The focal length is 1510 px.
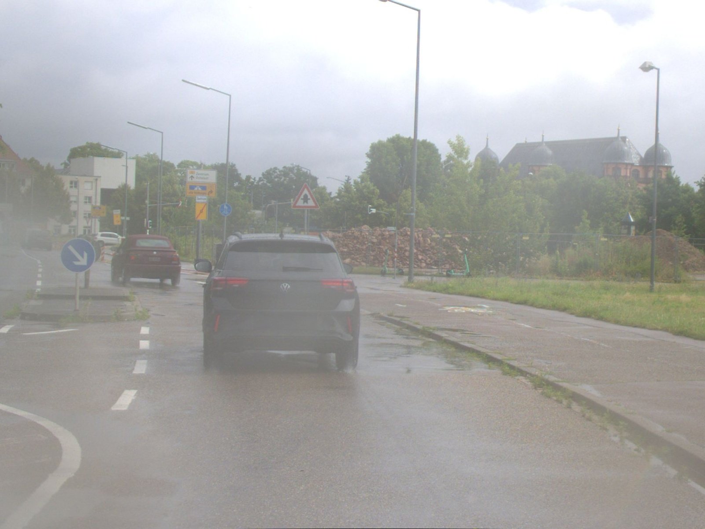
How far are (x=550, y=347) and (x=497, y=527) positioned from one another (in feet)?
44.0

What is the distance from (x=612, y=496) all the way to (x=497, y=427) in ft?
10.7

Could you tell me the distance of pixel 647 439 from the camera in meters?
11.8

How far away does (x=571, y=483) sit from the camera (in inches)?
383

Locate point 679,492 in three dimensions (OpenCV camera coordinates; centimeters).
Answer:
(203, 140, 935)

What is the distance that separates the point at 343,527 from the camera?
823cm

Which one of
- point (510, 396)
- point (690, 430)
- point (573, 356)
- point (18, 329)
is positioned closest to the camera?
point (690, 430)

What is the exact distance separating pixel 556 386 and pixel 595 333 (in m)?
8.83

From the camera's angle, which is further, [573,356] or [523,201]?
[523,201]

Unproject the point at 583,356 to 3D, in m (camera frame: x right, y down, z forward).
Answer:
(3.01, 1.19, 19.71)

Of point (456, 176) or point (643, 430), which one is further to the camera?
point (456, 176)

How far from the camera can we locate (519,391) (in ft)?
51.6

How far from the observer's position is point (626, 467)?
10.4 metres

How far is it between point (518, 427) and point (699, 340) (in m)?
11.2

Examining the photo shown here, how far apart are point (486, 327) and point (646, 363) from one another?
22.7 feet

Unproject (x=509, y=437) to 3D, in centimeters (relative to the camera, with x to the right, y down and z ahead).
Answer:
(125, 137, 1200)

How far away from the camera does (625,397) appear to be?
577 inches

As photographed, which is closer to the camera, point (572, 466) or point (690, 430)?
point (572, 466)

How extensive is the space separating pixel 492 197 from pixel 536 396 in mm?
54648

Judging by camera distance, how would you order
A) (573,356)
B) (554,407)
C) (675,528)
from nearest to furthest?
1. (675,528)
2. (554,407)
3. (573,356)

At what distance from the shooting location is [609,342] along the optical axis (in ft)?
73.0

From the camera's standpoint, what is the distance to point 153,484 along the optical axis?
9768mm

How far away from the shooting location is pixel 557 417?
44.2ft
